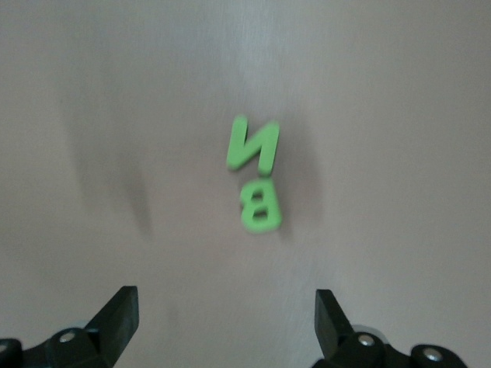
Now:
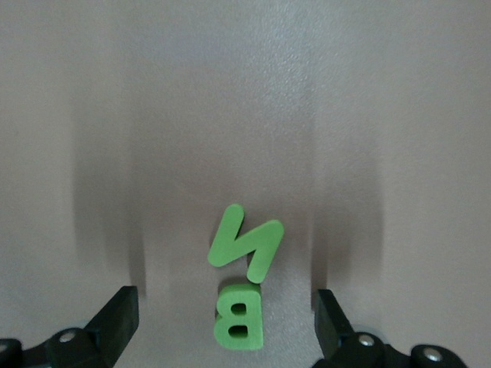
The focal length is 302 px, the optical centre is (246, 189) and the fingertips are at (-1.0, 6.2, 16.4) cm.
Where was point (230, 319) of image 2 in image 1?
[252, 206]
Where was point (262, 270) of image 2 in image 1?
[270, 160]
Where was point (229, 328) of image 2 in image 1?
[253, 214]
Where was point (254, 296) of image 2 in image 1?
[267, 182]
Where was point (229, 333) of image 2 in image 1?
[253, 219]
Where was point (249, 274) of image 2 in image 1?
[260, 165]
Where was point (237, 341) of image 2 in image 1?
[261, 224]
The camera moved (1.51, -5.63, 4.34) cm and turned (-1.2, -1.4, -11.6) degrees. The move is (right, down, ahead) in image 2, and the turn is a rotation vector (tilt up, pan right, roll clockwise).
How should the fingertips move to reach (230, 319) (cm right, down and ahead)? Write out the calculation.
Same point in image 1: (252, 206)
Lens distortion: small
Without the rotation = (252, 206) rotated by (1.2, 1.4, 11.6) degrees = (256, 201)
Disparity in y = 201 − 319 = -118 px
Pixels from centre = 201 − 189 = 12 px
Depth = (focal length × move down − pixels from centre × move ahead) ÷ disparity = (302 × (-5.63) − 12 × 4.34) ÷ (-118) = (-1700.26 − 52.08) ÷ (-118) = -1752.34 ÷ (-118) = 14.9 cm
Right of the camera = (x − centre x) × depth ÷ focal length = (230 − 246) × 14.9 ÷ 302 = -0.8 cm
Down from the camera = (y − centre y) × depth ÷ focal length = (319 − 189) × 14.9 ÷ 302 = 6.4 cm
From the fingertips = (right, down, depth) − fingertips = (-0.8, 6.4, 14.9) − (-1.0, 6.2, 16.4) = (0.2, 0.2, -1.5) cm
Between the fingers? yes
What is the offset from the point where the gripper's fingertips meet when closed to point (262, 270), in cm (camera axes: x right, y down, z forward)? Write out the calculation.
Same point in image 1: (270, 160)
Lens distortion: small
Without the rotation = (270, 160) rotated by (1.2, 1.4, 11.6) degrees = (283, 160)
Disparity in y = 160 − 270 = -110 px
Pixels from centre = 160 − 189 = -29 px
Depth = (focal length × move down − pixels from centre × move ahead) ÷ disparity = (302 × (-5.63) − (-29) × 4.34) ÷ (-110) = (-1700.26 − (-125.86)) ÷ (-110) = -1574.4 ÷ (-110) = 14.3 cm
Right of the camera = (x − centre x) × depth ÷ focal length = (262 − 246) × 14.3 ÷ 302 = 0.8 cm
Down from the camera = (y − centre y) × depth ÷ focal length = (270 − 189) × 14.3 ÷ 302 = 3.8 cm
From the fingertips = (right, down, depth) − fingertips = (0.8, 3.8, 14.3) − (-1.0, 6.2, 16.4) = (1.8, -2.4, -2.1) cm
Between the fingers? no
